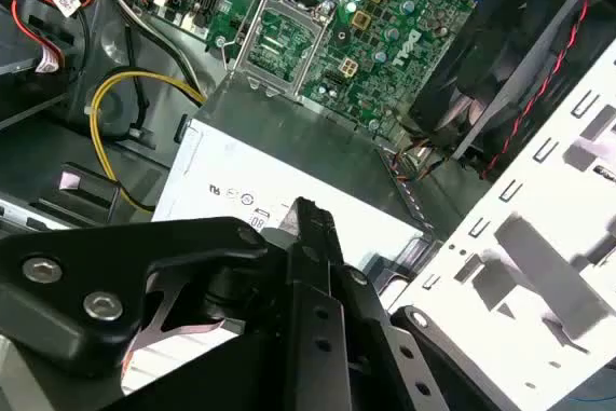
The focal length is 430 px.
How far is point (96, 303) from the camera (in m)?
0.073
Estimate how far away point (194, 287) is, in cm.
10.7
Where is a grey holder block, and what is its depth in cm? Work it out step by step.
Location: (579, 307)
Edge pixels: (537, 291), (568, 262)
Apparent span = √((568 − 537)² + (291 − 262)²) = 42 px
Real span ≈ 3.1 cm
Distance = focal length × real span ÷ apparent span = 430 × 3.1 ÷ 42 = 31.7 cm
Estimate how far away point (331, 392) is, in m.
0.071
